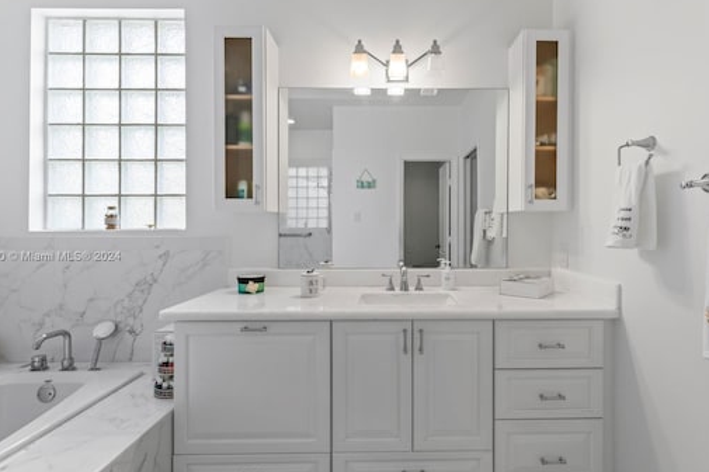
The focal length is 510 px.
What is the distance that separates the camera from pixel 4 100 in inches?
111

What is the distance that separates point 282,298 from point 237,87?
3.36 feet

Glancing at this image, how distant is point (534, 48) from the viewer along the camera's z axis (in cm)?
241

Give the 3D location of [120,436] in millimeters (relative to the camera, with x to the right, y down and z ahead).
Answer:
(-807, 694, 1799)

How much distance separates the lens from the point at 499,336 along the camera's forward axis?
6.44 feet

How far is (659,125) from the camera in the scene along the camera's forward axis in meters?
1.68

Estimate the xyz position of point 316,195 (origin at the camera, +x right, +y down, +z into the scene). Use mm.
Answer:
(-194, -208, 2706)

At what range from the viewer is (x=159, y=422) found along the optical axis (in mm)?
1931

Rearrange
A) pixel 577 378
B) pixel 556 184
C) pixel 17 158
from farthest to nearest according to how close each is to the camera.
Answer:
1. pixel 17 158
2. pixel 556 184
3. pixel 577 378

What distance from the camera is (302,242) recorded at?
2.73 meters

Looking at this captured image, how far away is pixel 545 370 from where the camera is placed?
1.96 meters

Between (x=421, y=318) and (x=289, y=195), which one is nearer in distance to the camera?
(x=421, y=318)

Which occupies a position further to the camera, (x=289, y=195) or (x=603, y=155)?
(x=289, y=195)

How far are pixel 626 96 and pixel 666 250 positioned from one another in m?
0.65

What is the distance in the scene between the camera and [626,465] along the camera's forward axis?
6.10 ft

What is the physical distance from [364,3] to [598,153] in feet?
4.75

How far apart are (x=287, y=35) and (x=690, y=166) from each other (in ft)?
6.65

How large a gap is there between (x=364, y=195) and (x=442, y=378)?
3.58 ft

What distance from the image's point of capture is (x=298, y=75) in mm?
2729

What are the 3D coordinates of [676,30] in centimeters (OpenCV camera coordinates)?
(103, -66, 160)

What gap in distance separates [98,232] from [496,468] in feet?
7.51

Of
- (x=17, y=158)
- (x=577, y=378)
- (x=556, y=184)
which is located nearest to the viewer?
(x=577, y=378)
